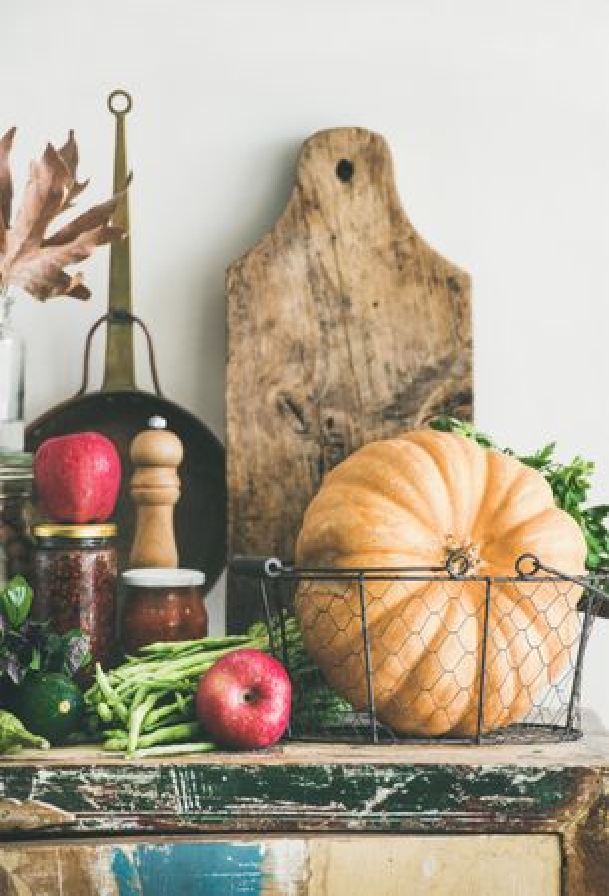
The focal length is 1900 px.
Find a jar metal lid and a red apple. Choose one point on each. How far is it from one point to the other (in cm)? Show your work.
Jar metal lid: pixel (74, 530), depth ~ 169.7 cm
Red apple: pixel (245, 699), depth ~ 157.3 cm
Difference across the image ~ 20.7 cm
Depth difference = 169.7 - 157.3 = 12.4 cm
Total distance = sqrt(difference across the image**2 + depth difference**2) = sqrt(20.7**2 + 12.4**2) = 24.1 cm
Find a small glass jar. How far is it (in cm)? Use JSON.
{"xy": [78, 582], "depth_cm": 170.7}
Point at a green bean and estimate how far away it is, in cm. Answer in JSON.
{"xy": [176, 749], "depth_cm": 156.0}
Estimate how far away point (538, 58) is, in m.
2.010
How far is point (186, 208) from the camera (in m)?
2.004
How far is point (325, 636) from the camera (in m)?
1.643
